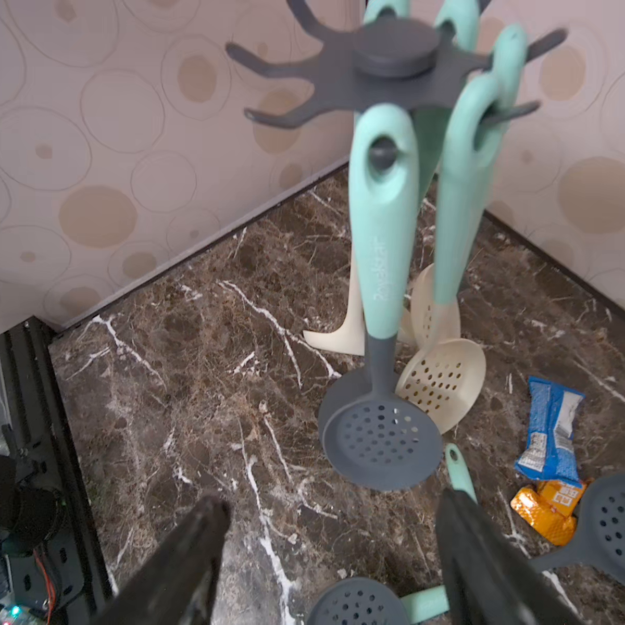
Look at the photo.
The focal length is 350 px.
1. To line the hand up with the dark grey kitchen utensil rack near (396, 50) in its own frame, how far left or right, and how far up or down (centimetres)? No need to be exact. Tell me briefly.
Go 2 cm to the right and 11 cm up.
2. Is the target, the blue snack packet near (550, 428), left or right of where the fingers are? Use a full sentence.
The lateral correction needed for the blue snack packet near (550, 428) is to the right.
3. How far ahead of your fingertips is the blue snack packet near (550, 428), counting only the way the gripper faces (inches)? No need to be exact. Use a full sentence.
The gripper's remaining advance to be level with the blue snack packet near (550, 428) is 10 in.
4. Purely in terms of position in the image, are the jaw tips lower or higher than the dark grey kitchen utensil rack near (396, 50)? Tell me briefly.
The jaw tips are lower in the image.
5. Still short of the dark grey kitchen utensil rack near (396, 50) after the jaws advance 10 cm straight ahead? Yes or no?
No
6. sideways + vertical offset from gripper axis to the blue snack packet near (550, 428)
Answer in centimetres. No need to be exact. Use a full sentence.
The gripper should go 25 cm to the right and 21 cm down.
